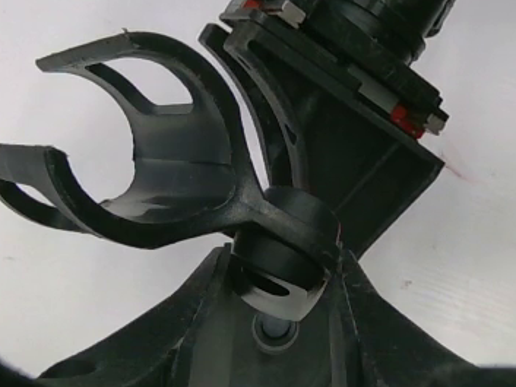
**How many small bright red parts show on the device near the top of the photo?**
Two small red parts show there.

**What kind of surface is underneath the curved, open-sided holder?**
The holder is above a plain white surface.

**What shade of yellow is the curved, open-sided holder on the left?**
It isn't yellow; it's black.

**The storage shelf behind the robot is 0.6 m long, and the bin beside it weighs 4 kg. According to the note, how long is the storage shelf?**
0.6 m

